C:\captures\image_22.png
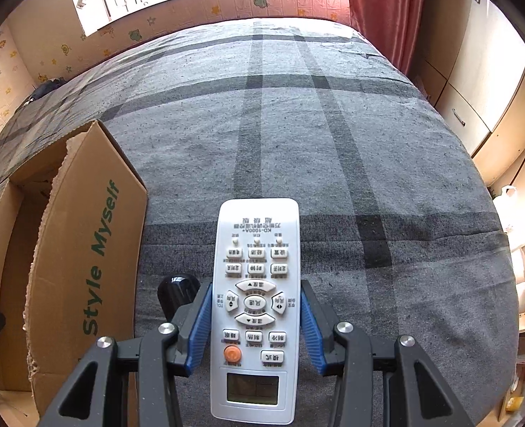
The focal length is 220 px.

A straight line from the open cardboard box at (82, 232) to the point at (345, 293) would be 207mm long.
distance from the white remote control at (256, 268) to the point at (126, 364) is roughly 77mm
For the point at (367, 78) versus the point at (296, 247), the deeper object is the point at (367, 78).
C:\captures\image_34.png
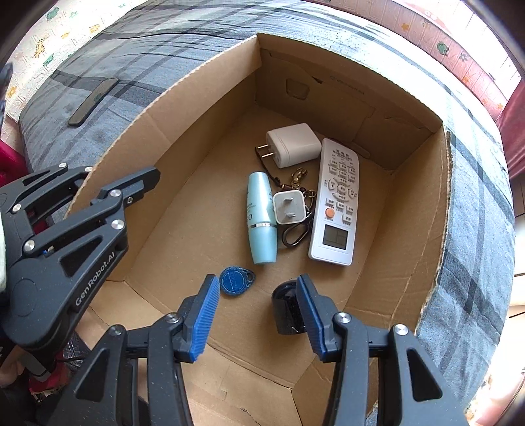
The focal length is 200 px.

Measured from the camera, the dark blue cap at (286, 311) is 145mm away.
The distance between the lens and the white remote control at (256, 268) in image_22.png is 108mm.
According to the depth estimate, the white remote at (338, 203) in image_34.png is 181mm from the camera.
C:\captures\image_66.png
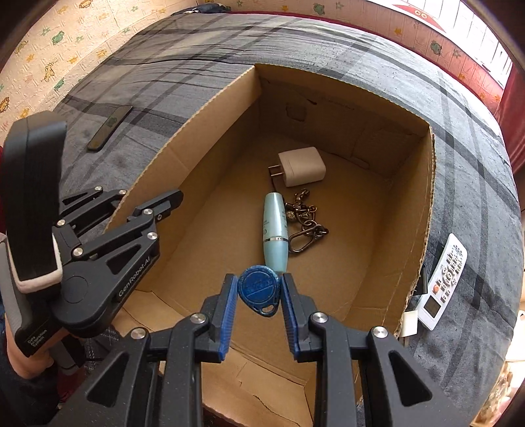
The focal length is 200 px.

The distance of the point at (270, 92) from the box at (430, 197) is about 216mm.
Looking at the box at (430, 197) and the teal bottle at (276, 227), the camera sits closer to the box.
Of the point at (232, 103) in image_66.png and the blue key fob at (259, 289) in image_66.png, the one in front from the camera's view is the blue key fob at (259, 289) in image_66.png.
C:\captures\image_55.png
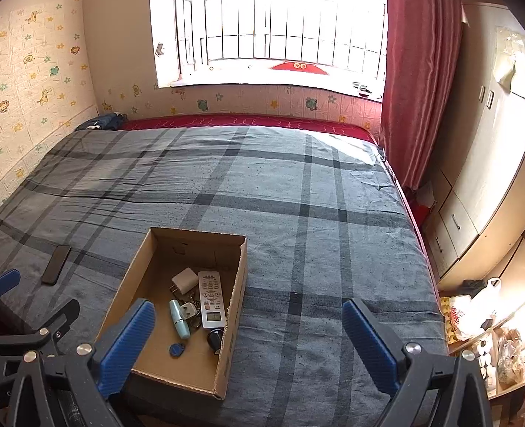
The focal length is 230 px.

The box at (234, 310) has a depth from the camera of 346mm.
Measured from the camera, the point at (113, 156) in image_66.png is 307mm away.
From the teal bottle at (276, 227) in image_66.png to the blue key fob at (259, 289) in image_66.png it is 97mm.
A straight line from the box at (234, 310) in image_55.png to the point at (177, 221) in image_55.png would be 367mm long.
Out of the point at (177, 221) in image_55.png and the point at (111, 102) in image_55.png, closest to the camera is the point at (177, 221) in image_55.png.
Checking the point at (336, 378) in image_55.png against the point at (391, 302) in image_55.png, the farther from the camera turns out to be the point at (391, 302) in image_55.png.
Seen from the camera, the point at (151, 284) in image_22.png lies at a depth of 175mm.
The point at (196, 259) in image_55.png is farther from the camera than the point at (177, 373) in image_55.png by 178mm.
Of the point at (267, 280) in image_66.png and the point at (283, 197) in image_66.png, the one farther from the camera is the point at (283, 197) in image_66.png.
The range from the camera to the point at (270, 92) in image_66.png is 215mm.
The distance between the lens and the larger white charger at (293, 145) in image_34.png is 192mm.
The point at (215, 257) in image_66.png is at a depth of 224mm.
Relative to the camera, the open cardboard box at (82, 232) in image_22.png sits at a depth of 115mm.
